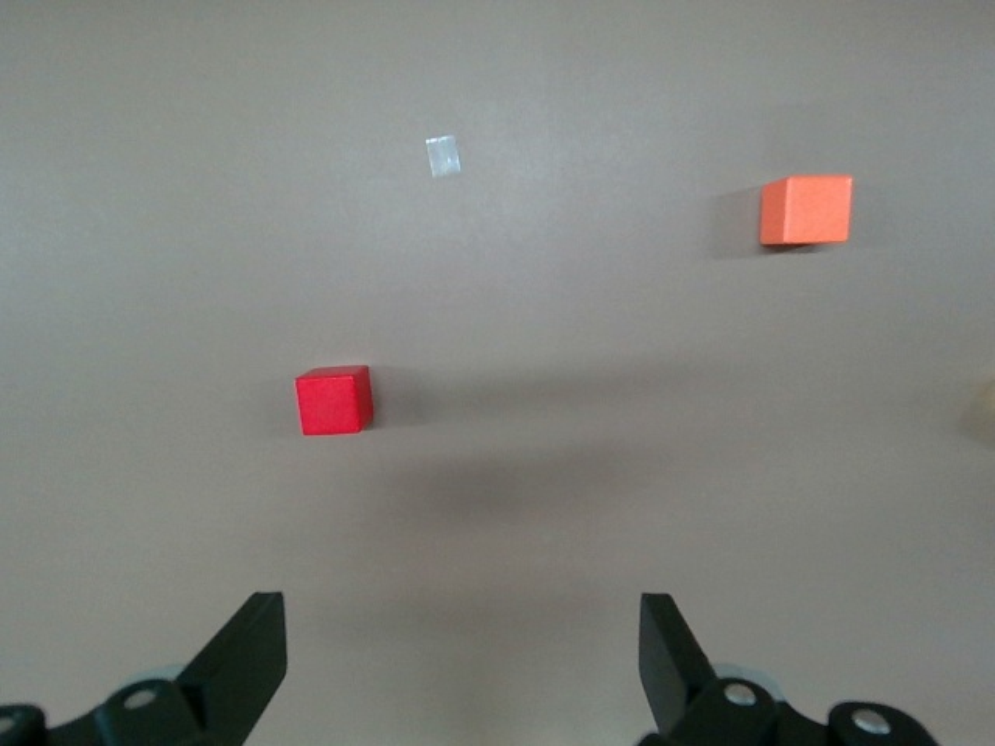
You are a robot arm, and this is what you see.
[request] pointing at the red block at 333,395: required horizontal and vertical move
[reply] 12.5 centimeters to the left, 2.2 centimeters up
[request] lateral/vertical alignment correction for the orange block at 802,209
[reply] 23.7 centimeters to the right, 16.5 centimeters up
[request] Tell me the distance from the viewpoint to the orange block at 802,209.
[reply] 45.2 centimeters
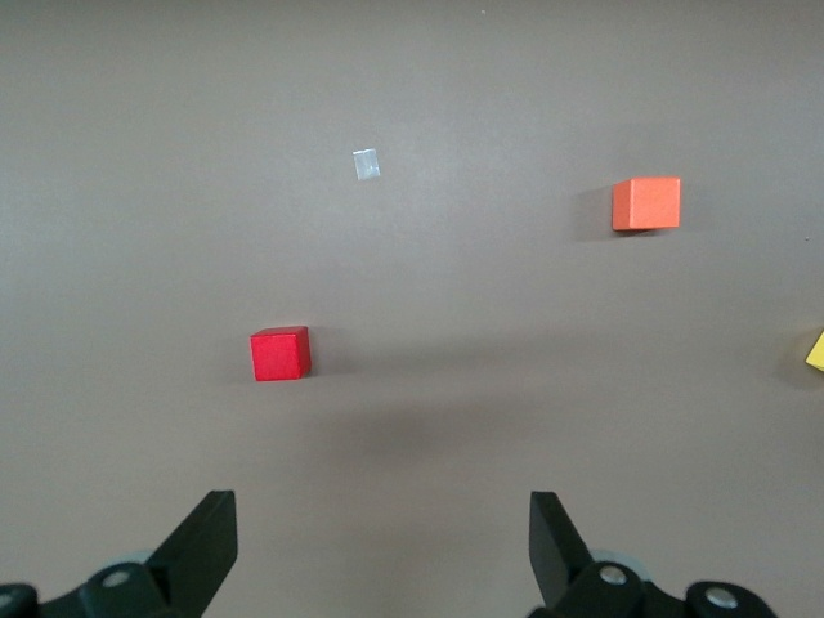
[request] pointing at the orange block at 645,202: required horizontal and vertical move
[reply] 23.5 centimeters to the right, 14.3 centimeters up
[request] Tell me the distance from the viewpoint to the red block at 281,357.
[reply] 50.6 centimeters
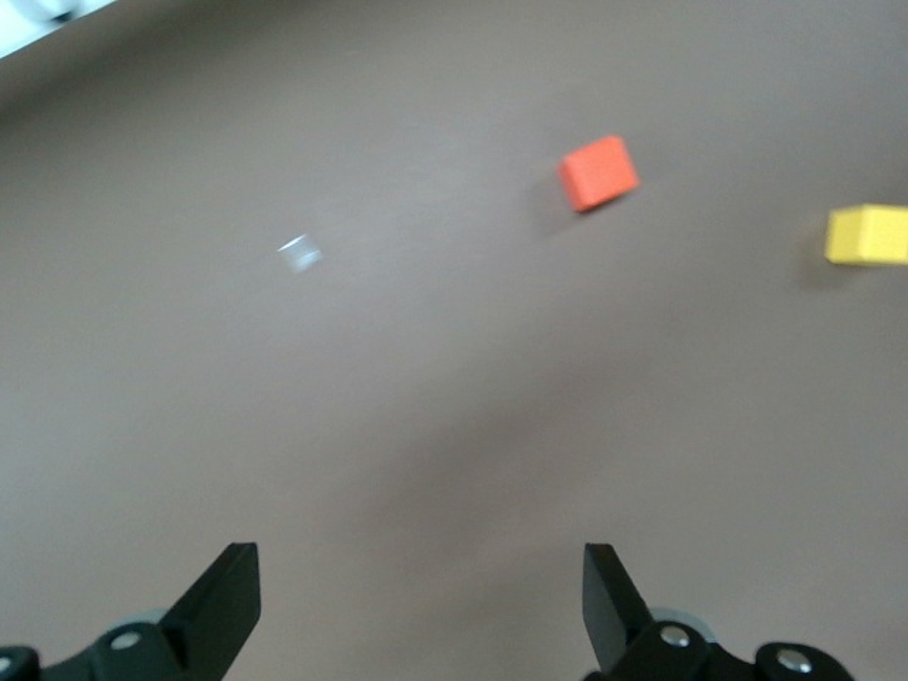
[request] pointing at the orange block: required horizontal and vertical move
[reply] 13.5 centimeters to the right, 18.8 centimeters up
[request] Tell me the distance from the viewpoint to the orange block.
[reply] 49.4 centimeters
